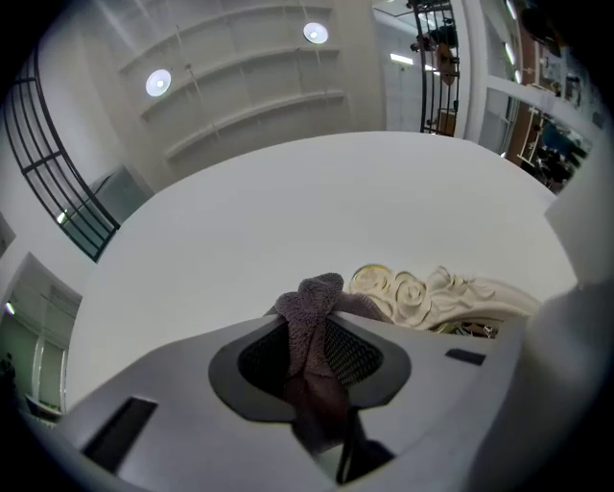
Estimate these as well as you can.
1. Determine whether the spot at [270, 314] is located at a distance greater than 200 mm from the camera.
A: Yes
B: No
B: No
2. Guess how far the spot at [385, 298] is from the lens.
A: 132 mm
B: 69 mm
A: 132 mm
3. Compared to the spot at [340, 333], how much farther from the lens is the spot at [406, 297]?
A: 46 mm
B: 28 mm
A: 46 mm
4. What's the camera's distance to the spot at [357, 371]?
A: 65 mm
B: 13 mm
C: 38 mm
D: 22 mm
A: 65 mm
